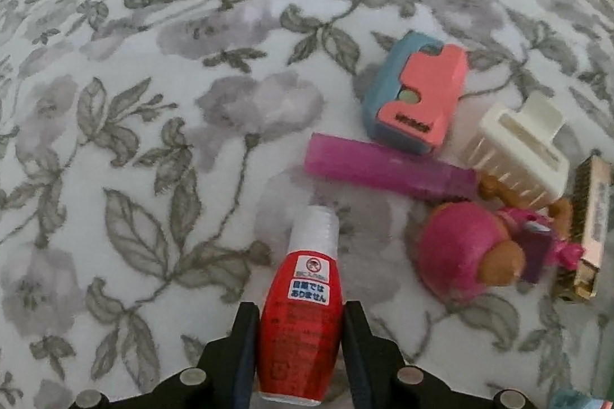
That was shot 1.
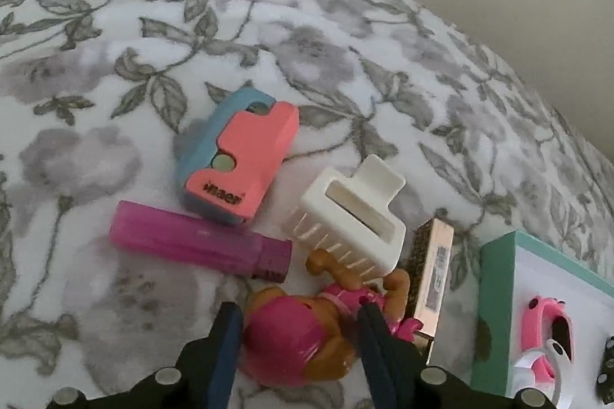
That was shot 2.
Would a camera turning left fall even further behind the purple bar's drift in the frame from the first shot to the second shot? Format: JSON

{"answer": "no"}

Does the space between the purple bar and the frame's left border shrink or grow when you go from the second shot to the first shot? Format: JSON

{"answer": "grow"}

